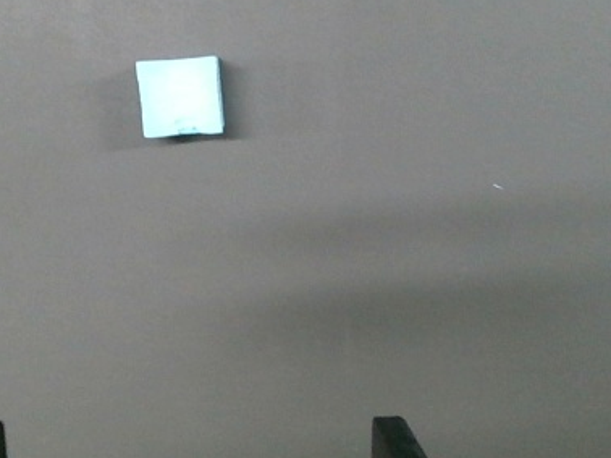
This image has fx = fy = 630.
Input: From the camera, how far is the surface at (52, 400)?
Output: I'd estimate 57.9 cm.
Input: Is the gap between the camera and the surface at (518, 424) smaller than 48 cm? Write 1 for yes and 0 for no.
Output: 0
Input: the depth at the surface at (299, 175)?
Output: The depth is 55.6 cm.
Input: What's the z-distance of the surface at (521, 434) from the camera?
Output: Looks like 63.9 cm.
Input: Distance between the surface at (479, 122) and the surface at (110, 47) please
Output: approx 32.3 cm
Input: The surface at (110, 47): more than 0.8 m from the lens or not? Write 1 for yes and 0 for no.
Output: 0
